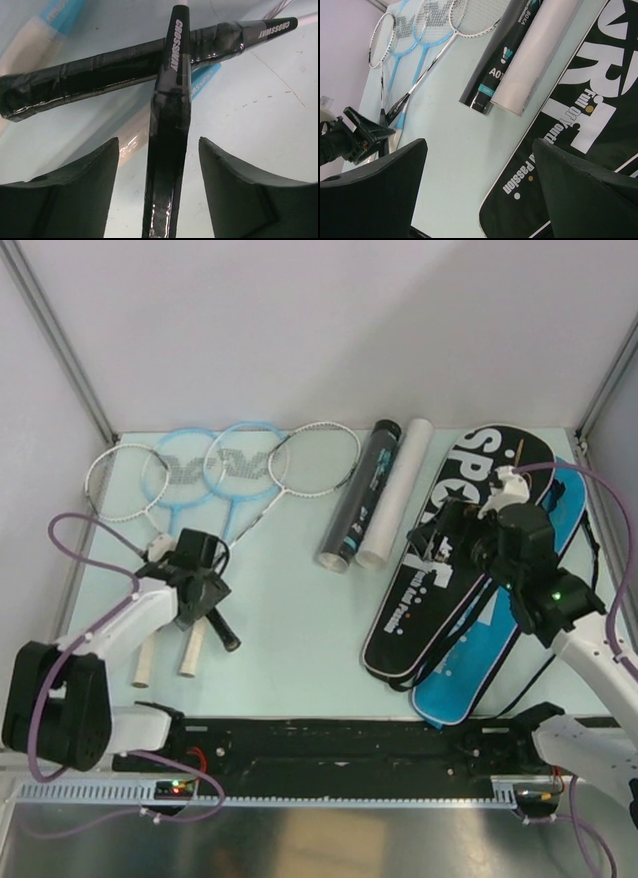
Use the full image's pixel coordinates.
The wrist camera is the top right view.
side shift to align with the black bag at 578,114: Right: 16 cm.
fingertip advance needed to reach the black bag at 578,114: 12 cm.
